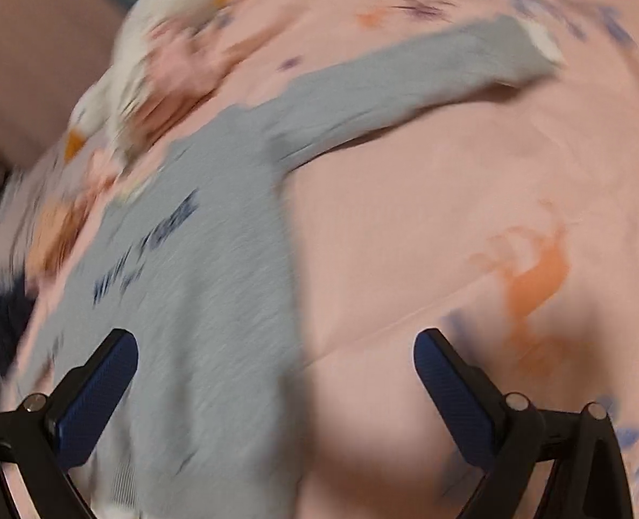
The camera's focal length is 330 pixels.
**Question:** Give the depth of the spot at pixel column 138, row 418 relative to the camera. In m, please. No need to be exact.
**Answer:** 0.21 m or so.

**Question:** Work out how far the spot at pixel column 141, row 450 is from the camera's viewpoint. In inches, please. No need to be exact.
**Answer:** Depth: 8 in.

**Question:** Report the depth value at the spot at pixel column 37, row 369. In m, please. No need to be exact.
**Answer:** The camera is 0.40 m from the spot at pixel column 37, row 369.

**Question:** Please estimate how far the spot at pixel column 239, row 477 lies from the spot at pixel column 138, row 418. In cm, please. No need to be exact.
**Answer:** 11 cm

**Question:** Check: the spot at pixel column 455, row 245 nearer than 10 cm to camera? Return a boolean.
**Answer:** False

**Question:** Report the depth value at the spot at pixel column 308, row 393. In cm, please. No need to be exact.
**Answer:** Approximately 17 cm.

